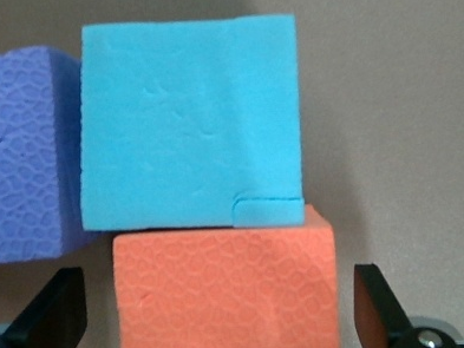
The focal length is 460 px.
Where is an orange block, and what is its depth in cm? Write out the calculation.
Position in the image: (230, 307)
Endpoints: (120, 308), (335, 297)
Size in pixels = √((335 − 120)² + (308 − 297)²) = 215 px
Real size ≈ 5.6 cm
Distance from the camera = focal length × real size / size in pixels = 460 × 5.6 / 215 = 12.0 cm
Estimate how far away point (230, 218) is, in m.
0.123
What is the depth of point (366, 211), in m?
0.179
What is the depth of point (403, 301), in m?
0.175
